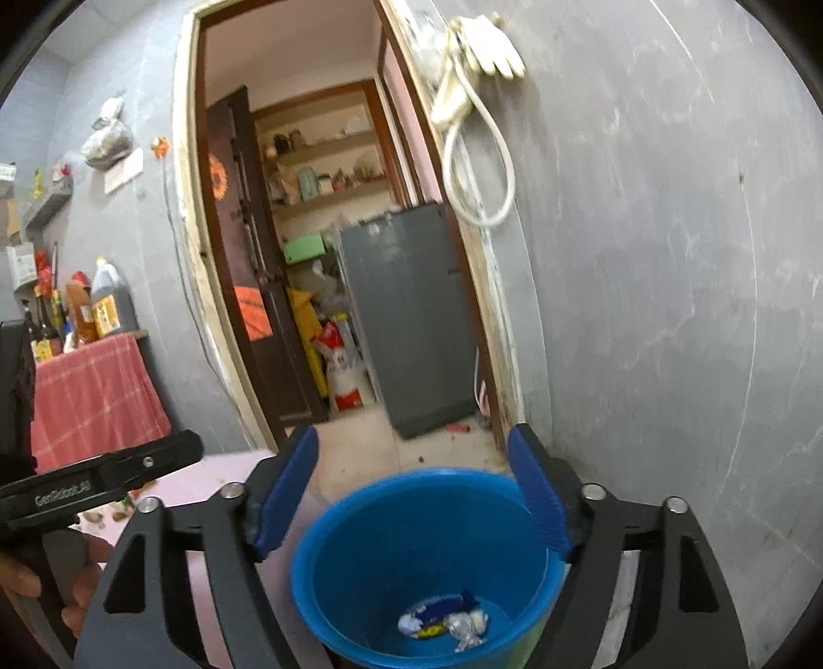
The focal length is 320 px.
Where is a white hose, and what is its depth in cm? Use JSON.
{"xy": [478, 170], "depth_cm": 70.2}
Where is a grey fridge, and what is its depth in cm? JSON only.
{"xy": [406, 314], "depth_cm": 113.4}
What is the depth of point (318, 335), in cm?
166.1
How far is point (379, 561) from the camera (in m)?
0.356
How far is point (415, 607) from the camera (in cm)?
38.7
